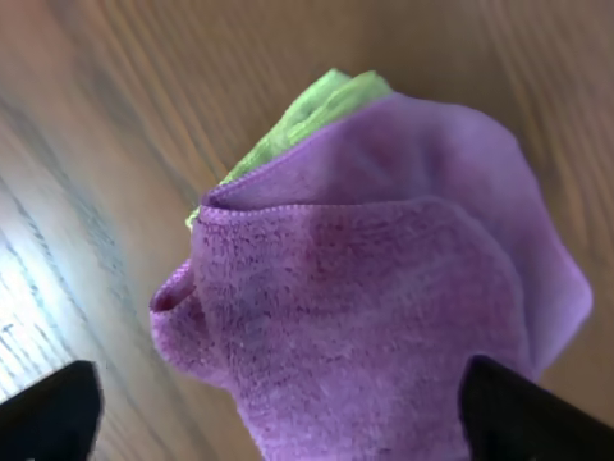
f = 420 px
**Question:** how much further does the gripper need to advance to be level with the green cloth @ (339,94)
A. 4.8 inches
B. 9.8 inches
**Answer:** A

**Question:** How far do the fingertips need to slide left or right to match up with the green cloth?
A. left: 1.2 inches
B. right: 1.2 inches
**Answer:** B

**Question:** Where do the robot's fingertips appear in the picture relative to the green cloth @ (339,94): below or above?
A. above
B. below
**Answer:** B

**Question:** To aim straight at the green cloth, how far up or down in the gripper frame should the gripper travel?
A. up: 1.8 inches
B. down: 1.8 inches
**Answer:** A

